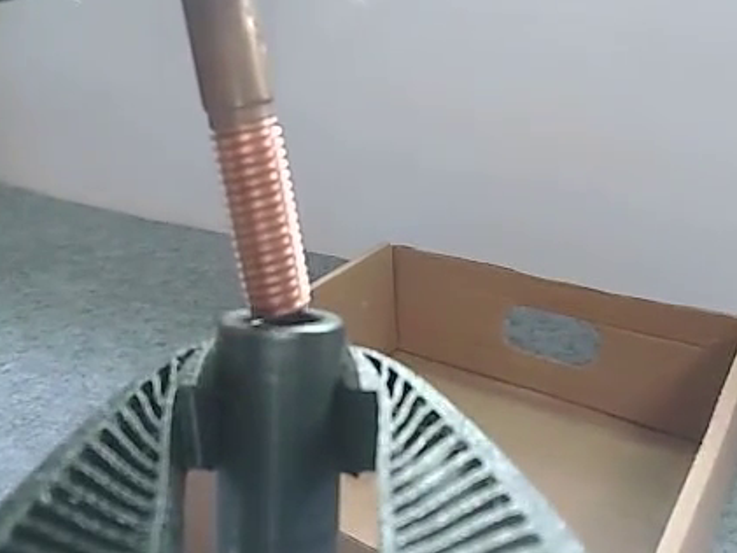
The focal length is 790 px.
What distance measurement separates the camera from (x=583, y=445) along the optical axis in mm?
389

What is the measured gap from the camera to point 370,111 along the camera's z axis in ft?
1.802

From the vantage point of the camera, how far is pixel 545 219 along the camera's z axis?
20.05 inches

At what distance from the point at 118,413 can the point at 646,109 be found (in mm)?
411

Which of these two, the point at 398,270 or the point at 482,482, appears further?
the point at 398,270

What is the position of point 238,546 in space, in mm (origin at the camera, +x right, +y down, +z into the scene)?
(-18, 38, 117)

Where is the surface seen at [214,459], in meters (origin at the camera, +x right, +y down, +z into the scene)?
(-0.022, 0.026, 0.115)

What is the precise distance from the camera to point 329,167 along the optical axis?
584 millimetres

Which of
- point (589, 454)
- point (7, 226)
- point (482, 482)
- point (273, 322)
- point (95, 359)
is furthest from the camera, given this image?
point (7, 226)

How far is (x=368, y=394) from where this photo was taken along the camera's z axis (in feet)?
0.371

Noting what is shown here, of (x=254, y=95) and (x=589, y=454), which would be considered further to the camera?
(x=589, y=454)

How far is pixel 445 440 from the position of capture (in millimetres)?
101

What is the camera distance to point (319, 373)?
0.371 feet

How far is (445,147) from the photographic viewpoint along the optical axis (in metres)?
0.529

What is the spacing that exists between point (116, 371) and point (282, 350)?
1.269ft

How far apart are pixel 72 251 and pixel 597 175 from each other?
41.5 centimetres

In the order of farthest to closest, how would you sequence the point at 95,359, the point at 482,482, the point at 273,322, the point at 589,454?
the point at 95,359, the point at 589,454, the point at 273,322, the point at 482,482

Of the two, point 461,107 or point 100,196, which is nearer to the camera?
point 461,107

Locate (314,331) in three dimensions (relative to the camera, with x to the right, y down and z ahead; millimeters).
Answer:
(-8, 8, 113)

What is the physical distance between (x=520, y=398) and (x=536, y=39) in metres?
0.210

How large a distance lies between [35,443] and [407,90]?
30.8 centimetres

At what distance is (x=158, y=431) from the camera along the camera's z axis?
0.101 m
